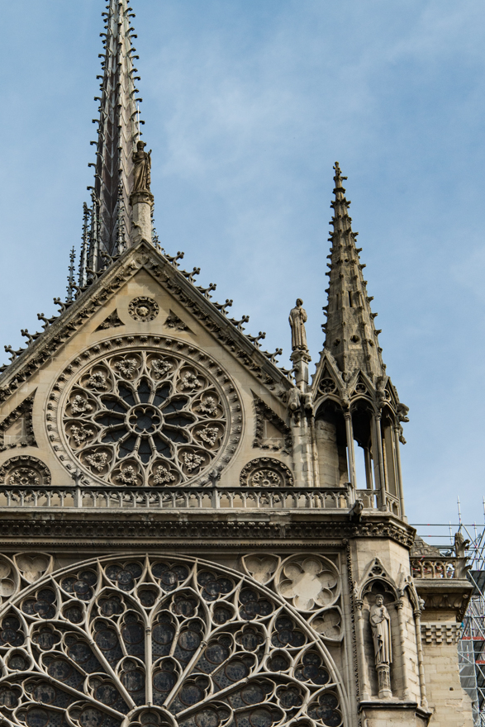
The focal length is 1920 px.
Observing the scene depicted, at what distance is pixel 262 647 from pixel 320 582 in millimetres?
1522

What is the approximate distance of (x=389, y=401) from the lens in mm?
33702

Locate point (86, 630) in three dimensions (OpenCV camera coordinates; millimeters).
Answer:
(-2565, 4391, 31341)

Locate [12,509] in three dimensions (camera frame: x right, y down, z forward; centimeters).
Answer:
(-382, 242, 3171)

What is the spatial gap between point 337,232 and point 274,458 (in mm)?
5135

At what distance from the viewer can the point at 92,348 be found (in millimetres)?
34288

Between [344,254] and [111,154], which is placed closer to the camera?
[344,254]

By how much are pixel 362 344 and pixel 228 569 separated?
5051 millimetres

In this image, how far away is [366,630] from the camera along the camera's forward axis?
31.5 m

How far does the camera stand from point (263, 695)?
31.2 metres

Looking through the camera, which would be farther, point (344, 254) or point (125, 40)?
point (125, 40)

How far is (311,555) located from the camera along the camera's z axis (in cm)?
3224

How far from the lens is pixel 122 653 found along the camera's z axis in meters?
31.3

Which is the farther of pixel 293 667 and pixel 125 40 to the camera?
pixel 125 40

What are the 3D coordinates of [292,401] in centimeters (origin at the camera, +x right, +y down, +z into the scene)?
(89, 66, 3370)

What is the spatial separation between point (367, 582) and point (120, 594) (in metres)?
4.11

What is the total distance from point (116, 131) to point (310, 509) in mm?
17312

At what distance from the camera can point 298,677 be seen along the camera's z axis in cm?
3131

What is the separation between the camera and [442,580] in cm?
3411

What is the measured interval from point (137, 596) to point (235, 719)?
2618 mm

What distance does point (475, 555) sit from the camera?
4204 centimetres
